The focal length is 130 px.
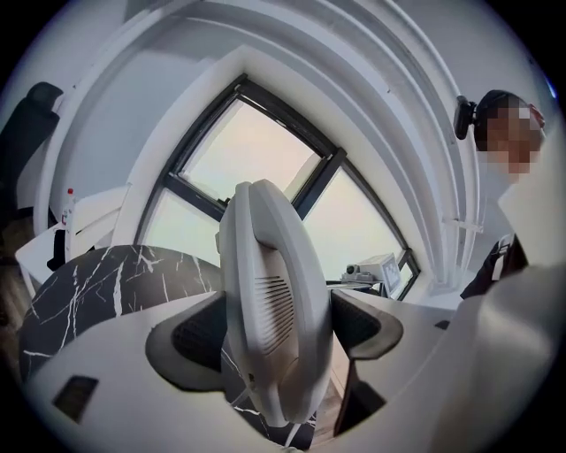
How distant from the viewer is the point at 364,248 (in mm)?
1265

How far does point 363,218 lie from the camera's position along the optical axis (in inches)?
46.36

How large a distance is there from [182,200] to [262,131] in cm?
74.6

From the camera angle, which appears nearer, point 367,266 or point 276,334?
point 276,334

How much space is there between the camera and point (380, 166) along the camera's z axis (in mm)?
769

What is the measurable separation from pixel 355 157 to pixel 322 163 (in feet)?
0.889

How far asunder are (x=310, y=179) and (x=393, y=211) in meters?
0.955

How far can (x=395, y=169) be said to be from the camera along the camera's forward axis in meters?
0.760

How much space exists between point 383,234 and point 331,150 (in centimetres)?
110.0

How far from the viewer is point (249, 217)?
108mm

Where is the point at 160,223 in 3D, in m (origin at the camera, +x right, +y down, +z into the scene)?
(-0.900, -0.024, 0.800)

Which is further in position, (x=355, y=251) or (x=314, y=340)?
(x=355, y=251)

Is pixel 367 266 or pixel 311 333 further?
pixel 367 266

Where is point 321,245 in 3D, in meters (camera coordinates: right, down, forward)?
(0.353, 0.164, 1.123)

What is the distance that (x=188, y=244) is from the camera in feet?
2.893

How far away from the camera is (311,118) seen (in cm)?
78.2

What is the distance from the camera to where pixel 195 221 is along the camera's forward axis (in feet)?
2.821
